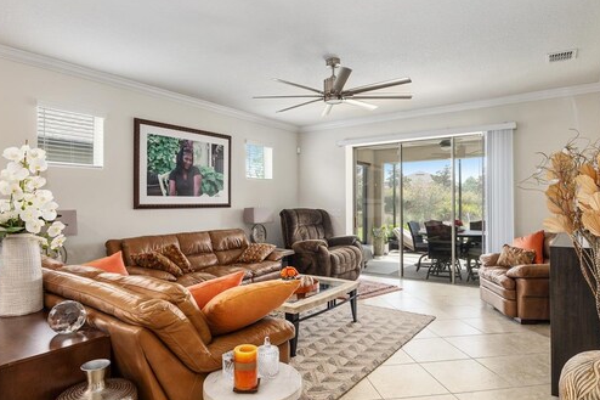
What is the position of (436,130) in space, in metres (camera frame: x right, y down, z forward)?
(2.13, -1.08, 5.93)

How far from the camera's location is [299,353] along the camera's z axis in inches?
126

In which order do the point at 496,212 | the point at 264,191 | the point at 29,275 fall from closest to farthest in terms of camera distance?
1. the point at 29,275
2. the point at 496,212
3. the point at 264,191

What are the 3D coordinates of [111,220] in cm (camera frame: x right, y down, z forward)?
(-220, 24, 435)

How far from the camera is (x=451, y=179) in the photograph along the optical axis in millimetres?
5977

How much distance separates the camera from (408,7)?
112 inches

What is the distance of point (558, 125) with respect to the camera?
16.7 ft

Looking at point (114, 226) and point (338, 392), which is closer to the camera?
point (338, 392)

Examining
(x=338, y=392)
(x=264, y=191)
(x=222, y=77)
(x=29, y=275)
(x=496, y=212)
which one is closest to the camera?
(x=29, y=275)

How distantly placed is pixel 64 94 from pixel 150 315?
3.48 meters

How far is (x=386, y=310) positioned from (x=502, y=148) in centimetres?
291

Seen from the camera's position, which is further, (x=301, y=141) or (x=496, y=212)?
(x=301, y=141)

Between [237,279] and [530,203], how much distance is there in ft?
15.5

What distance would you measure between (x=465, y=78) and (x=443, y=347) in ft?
10.1

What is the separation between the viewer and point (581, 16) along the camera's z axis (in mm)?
3019

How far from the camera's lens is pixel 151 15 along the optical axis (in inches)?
115

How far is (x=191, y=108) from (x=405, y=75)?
2916 mm

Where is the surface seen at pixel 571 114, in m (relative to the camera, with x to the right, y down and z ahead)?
(3.55, -1.11, 5.00)

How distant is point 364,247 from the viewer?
6.87m

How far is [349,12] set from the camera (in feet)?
9.54

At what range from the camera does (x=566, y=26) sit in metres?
3.19

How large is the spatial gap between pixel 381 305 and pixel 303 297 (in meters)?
1.81
